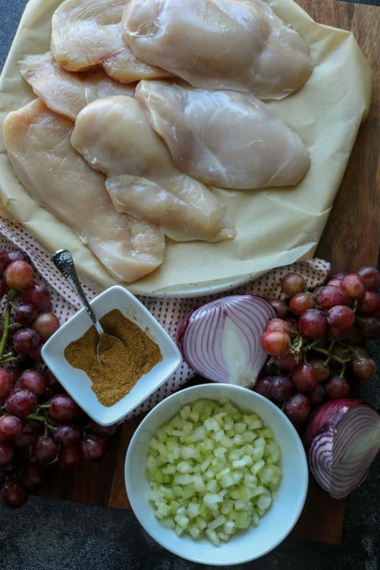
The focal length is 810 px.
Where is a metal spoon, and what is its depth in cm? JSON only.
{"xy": [74, 281], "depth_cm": 61.0}
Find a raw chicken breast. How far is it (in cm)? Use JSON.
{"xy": [223, 136], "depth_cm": 65.4}
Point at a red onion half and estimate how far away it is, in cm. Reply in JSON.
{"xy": [227, 338], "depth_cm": 63.4}
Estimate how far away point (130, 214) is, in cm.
65.9
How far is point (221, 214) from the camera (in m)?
0.656
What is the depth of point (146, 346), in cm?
62.7
